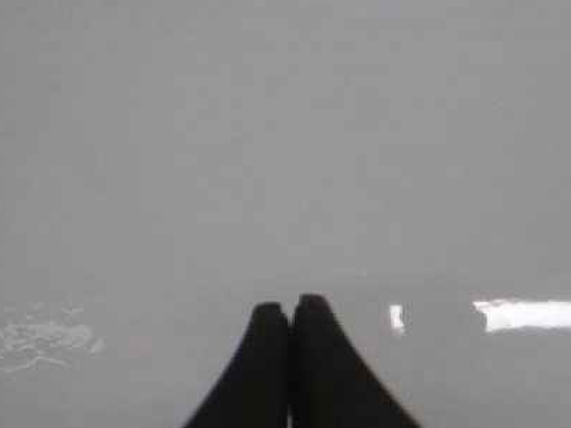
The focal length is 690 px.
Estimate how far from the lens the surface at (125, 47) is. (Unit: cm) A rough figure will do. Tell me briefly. The estimated depth of the surface at (125, 47) from the camera is 41cm.
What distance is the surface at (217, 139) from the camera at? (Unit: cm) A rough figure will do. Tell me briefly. From the lens, the surface at (217, 139) is about 39cm away.
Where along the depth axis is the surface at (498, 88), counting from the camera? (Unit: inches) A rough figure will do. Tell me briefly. In this image, the depth of the surface at (498, 88) is roughly 14in.
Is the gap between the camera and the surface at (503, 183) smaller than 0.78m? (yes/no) yes
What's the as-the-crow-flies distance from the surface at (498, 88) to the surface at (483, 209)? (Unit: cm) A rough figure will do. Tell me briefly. From the surface at (498, 88) to the surface at (483, 209) it is 6cm.
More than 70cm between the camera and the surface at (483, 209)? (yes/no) no
